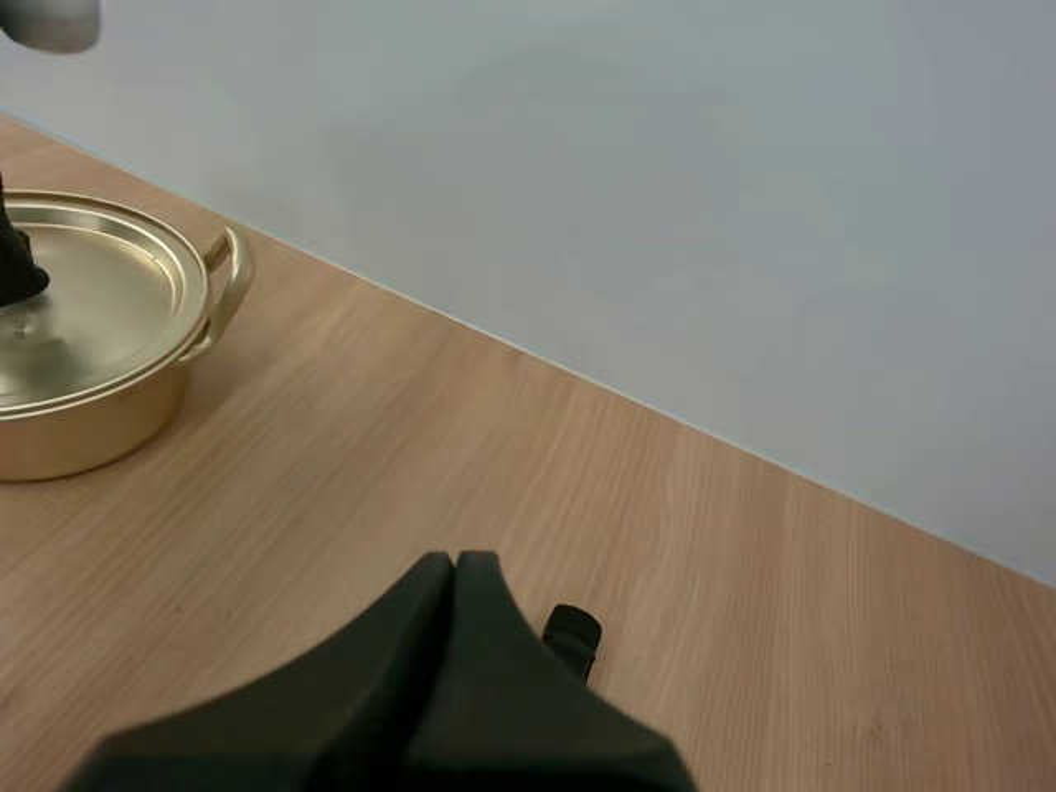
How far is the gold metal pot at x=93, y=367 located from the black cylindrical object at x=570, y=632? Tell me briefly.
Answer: The gold metal pot at x=93, y=367 and the black cylindrical object at x=570, y=632 are 25.3 cm apart.
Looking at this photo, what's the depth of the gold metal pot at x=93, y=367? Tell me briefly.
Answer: Looking through the camera, the gold metal pot at x=93, y=367 is about 28.6 cm away.
